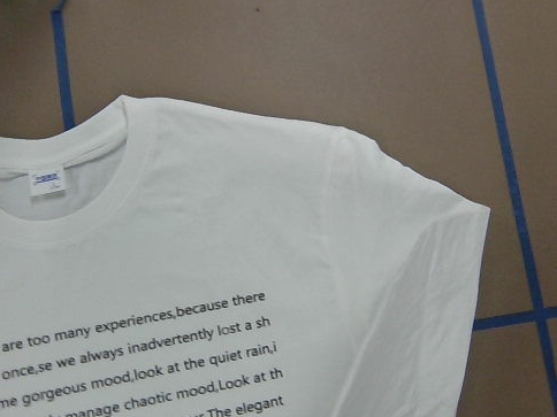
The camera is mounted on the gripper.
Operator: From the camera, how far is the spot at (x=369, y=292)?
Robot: 482 millimeters
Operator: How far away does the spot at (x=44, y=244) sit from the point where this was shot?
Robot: 459 millimeters
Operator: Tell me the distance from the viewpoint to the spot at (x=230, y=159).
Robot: 486 millimeters
